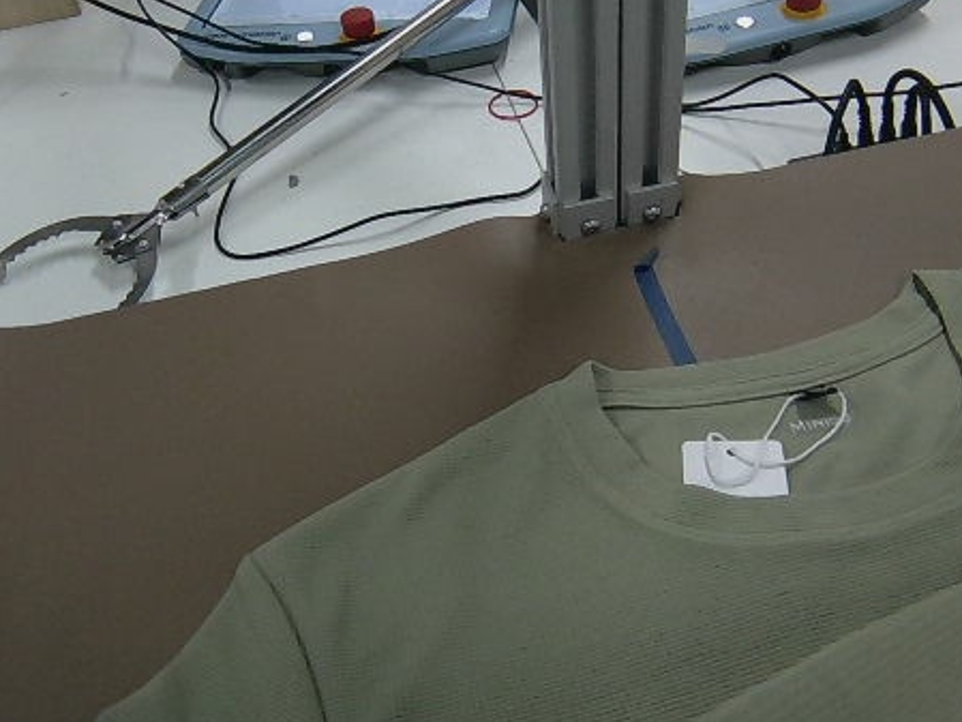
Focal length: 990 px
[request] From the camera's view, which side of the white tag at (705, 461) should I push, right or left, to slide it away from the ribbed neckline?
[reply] right
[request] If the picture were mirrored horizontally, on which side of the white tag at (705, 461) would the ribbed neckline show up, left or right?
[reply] left
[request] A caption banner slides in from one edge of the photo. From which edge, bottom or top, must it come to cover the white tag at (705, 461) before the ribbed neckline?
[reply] bottom
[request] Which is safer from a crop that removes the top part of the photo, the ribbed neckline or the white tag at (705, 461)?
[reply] the white tag
